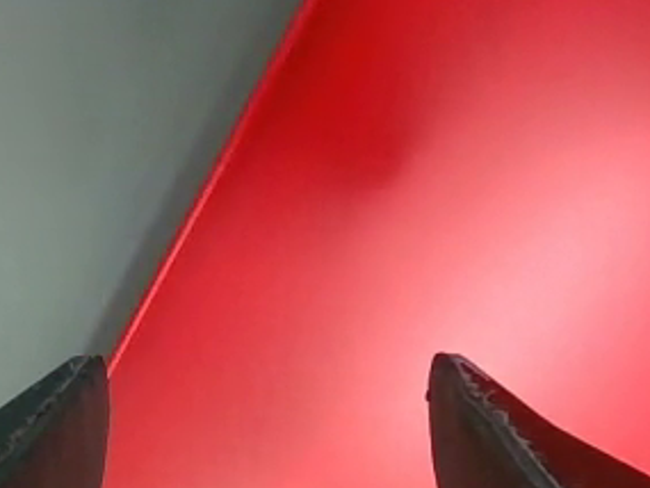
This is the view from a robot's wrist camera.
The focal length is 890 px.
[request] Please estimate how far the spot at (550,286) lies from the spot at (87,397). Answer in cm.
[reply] That's roughly 10.3 cm.
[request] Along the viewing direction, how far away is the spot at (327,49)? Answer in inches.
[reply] 6.7 in.
